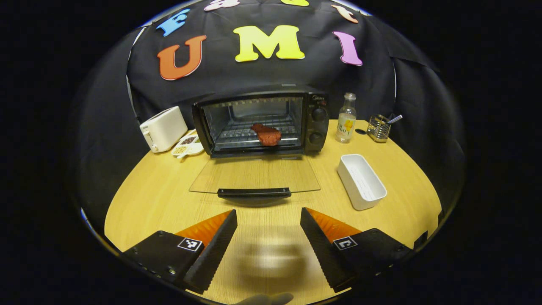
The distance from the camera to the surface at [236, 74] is 49.9 centimetres.
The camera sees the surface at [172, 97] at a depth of 50.6 centimetres.
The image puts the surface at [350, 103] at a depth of 32.3 centimetres.
